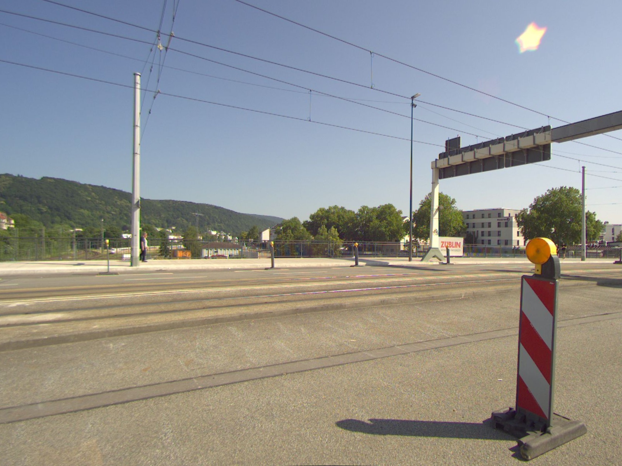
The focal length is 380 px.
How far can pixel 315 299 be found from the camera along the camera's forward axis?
7.39 m

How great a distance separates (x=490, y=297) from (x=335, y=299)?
12.8ft

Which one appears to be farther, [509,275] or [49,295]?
[509,275]

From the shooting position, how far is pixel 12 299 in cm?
721

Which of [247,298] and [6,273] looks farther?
[6,273]

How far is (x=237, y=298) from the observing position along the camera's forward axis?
7.59 meters

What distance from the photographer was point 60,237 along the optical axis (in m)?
22.9

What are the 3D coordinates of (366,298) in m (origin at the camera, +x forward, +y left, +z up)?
(7.76, -1.14, -1.29)

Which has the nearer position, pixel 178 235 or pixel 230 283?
pixel 230 283

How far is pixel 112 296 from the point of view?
25.5 feet

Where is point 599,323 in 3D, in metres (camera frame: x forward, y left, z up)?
(6.49, -5.11, -1.54)

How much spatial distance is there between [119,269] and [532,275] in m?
18.9

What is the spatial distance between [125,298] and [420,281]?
7.29 metres

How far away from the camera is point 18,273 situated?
620 inches

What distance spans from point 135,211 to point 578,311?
19.7m

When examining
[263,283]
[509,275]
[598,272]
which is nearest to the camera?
[263,283]

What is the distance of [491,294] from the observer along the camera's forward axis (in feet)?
30.2

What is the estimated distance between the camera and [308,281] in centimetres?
1026

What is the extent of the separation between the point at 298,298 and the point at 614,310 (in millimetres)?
6531

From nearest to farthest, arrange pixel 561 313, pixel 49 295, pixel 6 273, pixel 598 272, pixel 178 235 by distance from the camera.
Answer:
1. pixel 561 313
2. pixel 49 295
3. pixel 598 272
4. pixel 6 273
5. pixel 178 235

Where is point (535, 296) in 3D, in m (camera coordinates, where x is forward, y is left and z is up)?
(2.85, -1.73, -0.47)

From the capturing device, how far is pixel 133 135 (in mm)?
20473

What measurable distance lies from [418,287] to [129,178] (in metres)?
16.9
